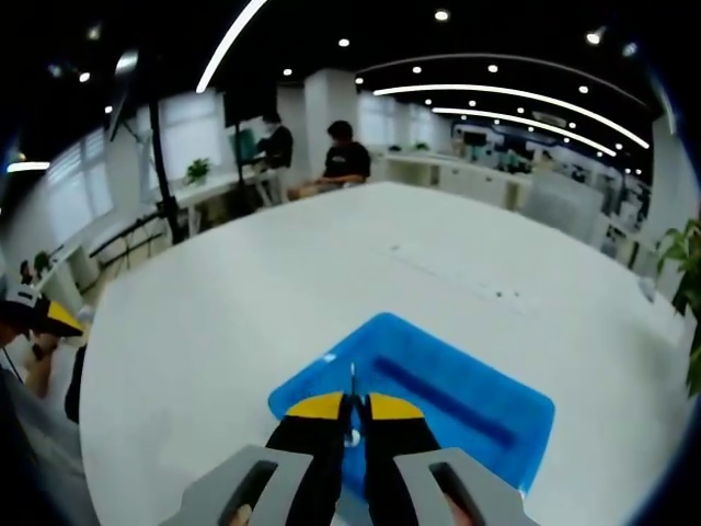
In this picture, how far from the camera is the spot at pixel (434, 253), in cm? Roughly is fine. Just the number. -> 40
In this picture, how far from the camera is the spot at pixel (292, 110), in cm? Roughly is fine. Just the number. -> 348
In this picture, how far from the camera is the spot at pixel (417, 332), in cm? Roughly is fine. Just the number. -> 17
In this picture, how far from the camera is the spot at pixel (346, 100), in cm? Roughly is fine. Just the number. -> 298
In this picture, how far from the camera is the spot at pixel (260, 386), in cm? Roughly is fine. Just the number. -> 19
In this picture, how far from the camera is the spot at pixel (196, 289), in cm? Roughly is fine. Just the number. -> 33
